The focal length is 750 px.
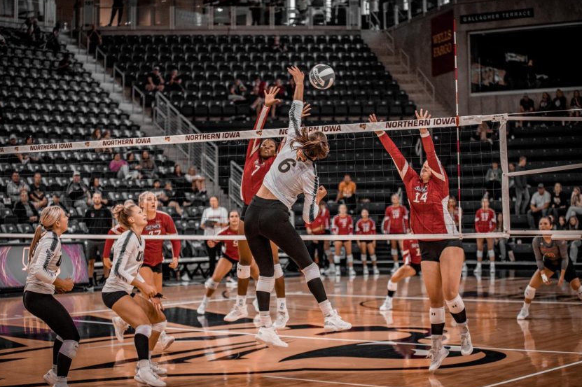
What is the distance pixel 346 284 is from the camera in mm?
17047

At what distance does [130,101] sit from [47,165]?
287 inches

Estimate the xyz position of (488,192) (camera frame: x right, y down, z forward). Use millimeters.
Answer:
(5600, -40, 21316)

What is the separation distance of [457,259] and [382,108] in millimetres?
18586

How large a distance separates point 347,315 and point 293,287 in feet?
16.6

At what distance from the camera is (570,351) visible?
26.6 ft

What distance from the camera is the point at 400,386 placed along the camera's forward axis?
654cm

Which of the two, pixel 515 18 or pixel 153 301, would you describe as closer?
pixel 153 301

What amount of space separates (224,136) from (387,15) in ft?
72.2

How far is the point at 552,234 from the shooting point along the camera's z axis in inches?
322

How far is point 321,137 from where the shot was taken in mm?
6656

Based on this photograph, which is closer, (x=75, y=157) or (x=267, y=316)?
(x=267, y=316)

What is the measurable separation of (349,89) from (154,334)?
20737 mm

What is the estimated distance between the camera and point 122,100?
83.4 feet

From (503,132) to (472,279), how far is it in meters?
10.0

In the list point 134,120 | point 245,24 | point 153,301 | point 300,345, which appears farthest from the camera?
point 245,24

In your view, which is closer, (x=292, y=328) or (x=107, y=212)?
(x=292, y=328)

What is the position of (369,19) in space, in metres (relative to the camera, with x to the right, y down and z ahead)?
(3.23, -7.15, 30.88)

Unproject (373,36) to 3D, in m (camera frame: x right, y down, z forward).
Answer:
(3.38, -6.42, 30.72)

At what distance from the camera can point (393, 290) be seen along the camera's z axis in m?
12.1

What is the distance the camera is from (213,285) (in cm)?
1178

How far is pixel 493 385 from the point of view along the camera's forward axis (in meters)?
6.46

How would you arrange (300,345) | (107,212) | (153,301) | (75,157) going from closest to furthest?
(153,301) → (300,345) → (107,212) → (75,157)
